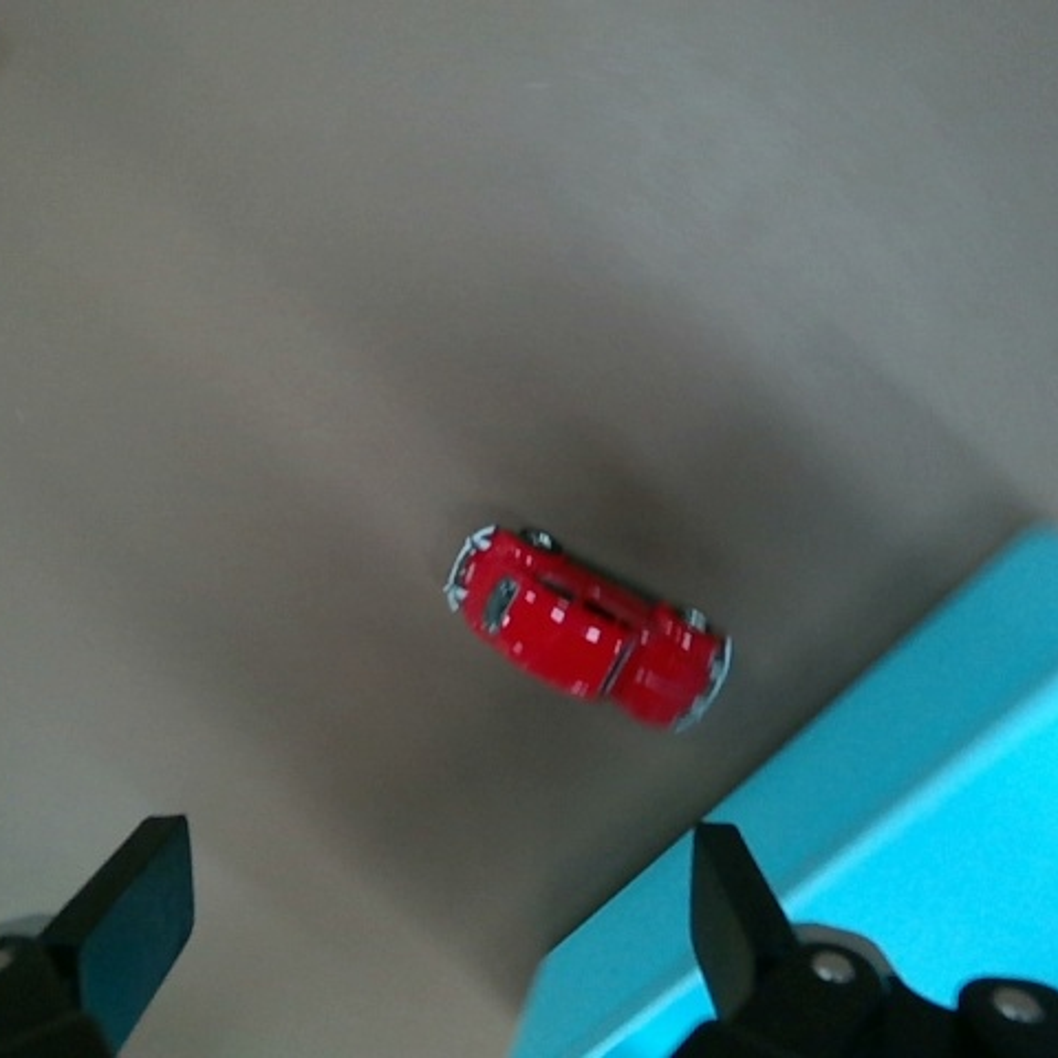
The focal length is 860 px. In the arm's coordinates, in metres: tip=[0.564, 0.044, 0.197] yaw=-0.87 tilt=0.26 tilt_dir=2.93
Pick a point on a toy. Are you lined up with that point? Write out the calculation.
Toy: at (587, 627)
Spot straight below the gripper: (575, 547)
Offset right in the image: about 0.009 m
Offset up in the image: about -0.022 m
Image right, in the arm's axes = (cos(yaw), sin(yaw)) = (cos(-0.87), sin(-0.87)) = (0.645, -0.764)
Image up, in the arm's axes = (-sin(yaw), cos(yaw)) = (0.764, 0.645)
Move = offset right * image right + offset up * image up = 0.009 * (0.645, -0.764) + (-0.022) * (0.764, 0.645) = (-0.011, -0.021) m
Goal = tip + move = (0.564, 0.044) + (-0.011, -0.021) = (0.553, 0.023) m
Distance to move = sqrt((-0.011)^2 + (-0.021)^2) = 0.024 m
Lined up (within 0.02 m)? 0.024 >= 0.02, so no
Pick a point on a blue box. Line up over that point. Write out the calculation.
Blue box: at (1030, 774)
Spot straight below the gripper: (575, 547)
Offset right in the image: about 0.186 m
Offset up in the image: about -0.087 m
Image right, in the arm's axes = (cos(yaw), sin(yaw)) = (cos(-0.87), sin(-0.87)) = (0.645, -0.764)
Image up, in the arm's axes = (-sin(yaw), cos(yaw)) = (0.764, 0.645)
Move = offset right * image right + offset up * image up = 0.186 * (0.645, -0.764) + (-0.087) * (0.764, 0.645) = (0.054, -0.198) m
Goal = tip + move = (0.564, 0.044) + (0.054, -0.198) = (0.618, -0.154) m
Distance to move = sqrt(0.054^2 + (-0.198)^2) = 0.205 m
Lined up before moving (within 0.02 m)? 0.205 >= 0.02, so no
